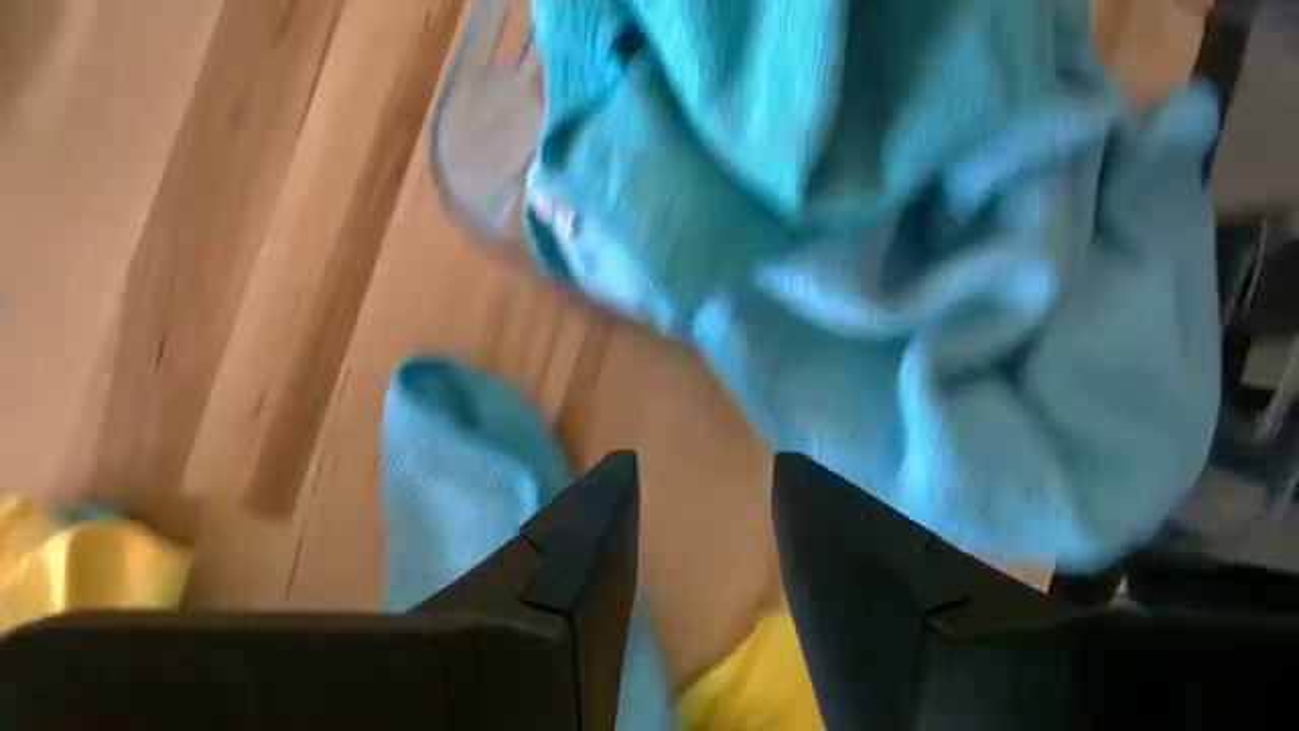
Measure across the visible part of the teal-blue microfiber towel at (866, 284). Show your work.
Actual span ≈ 20.9 cm
Endpoints: (575, 284), (1214, 284)
Span in the image = 1214 - 575 = 639 px
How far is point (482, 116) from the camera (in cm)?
26.6
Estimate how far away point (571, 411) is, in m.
0.27
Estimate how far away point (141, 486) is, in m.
0.25
